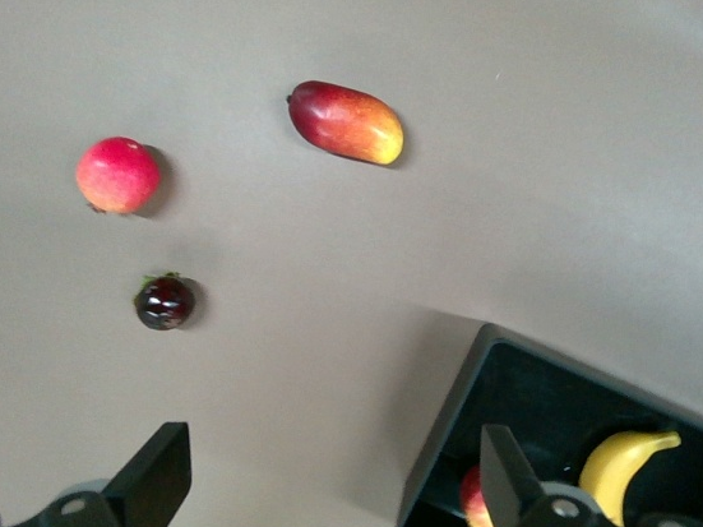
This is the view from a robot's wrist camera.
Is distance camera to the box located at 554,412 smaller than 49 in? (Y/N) Y
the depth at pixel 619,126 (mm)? 486
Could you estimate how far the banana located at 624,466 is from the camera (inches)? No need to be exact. 19
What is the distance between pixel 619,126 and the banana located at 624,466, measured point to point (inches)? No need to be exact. 14
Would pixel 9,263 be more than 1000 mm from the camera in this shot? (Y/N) N
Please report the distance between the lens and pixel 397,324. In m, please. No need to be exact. 0.55
